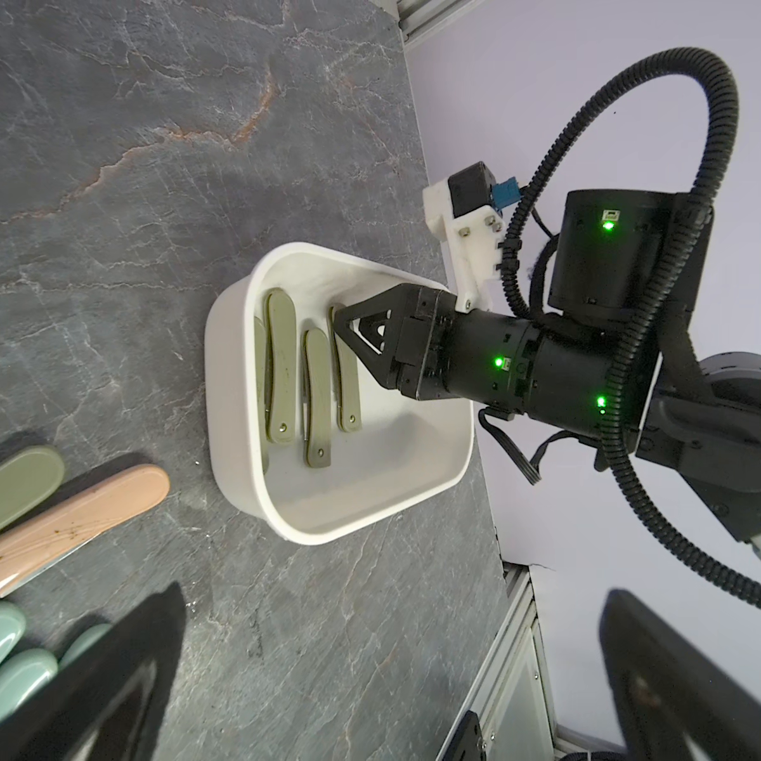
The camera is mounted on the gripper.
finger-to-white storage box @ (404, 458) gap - 30.6 cm.
